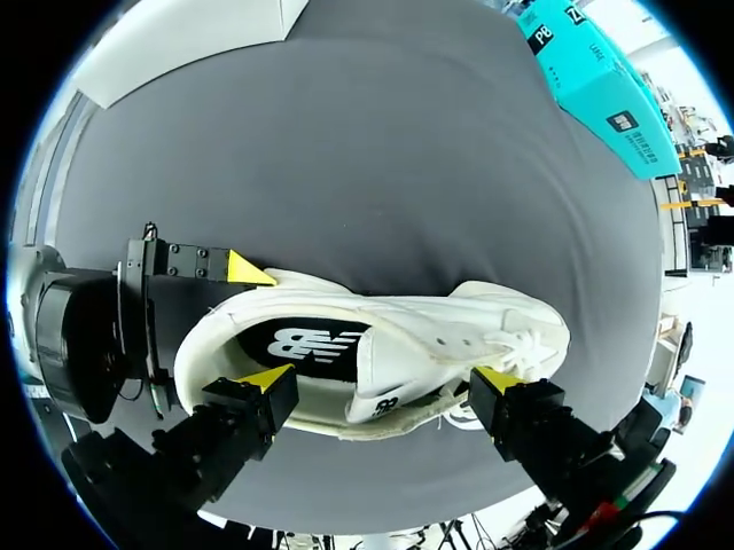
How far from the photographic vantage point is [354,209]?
18.5 centimetres

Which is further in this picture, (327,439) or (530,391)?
(327,439)

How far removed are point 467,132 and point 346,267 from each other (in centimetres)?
18.0

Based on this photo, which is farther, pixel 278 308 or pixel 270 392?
pixel 278 308

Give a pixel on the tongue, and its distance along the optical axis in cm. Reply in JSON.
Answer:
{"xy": [401, 351], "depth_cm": 9.9}

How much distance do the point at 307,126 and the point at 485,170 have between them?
0.565 ft

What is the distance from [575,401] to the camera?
0.265m

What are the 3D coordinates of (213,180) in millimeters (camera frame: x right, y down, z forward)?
(-150, -90, 159)

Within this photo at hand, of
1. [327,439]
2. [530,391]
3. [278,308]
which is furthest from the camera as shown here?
[327,439]

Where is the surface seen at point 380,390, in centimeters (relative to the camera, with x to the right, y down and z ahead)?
(-0.2, 4.7, 9.7)

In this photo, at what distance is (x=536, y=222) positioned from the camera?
0.220 meters

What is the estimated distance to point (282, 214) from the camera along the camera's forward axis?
17.4 centimetres

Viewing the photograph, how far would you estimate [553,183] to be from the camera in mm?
224

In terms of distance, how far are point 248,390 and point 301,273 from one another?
0.118m

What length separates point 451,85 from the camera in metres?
0.192

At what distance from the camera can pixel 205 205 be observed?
0.160m

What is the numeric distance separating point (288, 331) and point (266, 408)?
0.067m

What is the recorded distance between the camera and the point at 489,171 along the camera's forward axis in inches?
8.08

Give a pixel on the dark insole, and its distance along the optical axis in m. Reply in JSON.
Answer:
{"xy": [305, 340], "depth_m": 0.141}
